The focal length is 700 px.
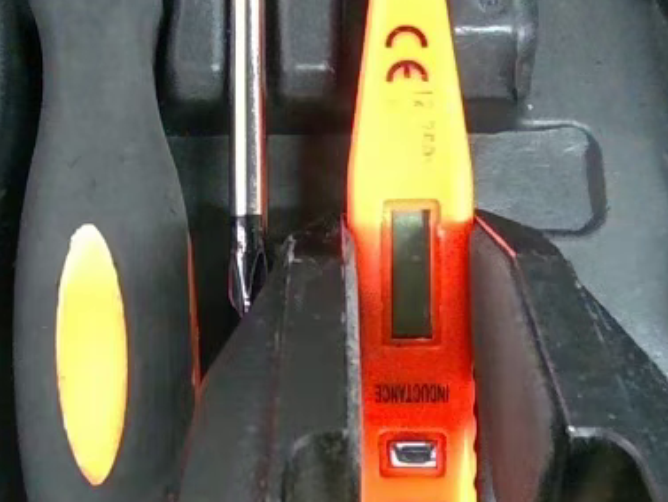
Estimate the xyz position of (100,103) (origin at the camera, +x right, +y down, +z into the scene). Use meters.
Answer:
(-0.030, -0.019, 0.089)

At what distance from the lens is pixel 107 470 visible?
84 mm

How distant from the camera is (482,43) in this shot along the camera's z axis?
0.322 ft

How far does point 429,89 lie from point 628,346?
0.139 feet

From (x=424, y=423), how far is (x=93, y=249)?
0.153ft

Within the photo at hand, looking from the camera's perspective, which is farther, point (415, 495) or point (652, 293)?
point (652, 293)

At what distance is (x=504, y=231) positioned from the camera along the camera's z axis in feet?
0.29

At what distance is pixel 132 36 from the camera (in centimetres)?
9.2

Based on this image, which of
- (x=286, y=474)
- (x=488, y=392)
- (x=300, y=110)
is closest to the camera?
(x=286, y=474)

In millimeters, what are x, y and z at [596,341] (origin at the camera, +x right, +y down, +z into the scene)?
(26, 9, 68)

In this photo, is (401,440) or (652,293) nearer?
(401,440)

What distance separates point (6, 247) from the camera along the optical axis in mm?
92

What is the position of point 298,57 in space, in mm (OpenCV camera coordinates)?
(-5, -27, 97)

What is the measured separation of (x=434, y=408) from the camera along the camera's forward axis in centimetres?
9.0

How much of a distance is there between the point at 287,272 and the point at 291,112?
30mm

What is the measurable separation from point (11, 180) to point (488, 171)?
0.233 ft

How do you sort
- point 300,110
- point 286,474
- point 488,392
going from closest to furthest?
1. point 286,474
2. point 488,392
3. point 300,110

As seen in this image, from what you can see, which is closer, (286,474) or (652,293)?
(286,474)

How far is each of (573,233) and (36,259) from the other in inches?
3.19

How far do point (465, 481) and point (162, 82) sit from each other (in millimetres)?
67

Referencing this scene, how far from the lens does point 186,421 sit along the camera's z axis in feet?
0.28

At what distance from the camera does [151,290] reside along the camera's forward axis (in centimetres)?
8.7

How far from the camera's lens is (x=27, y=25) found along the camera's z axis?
95 millimetres
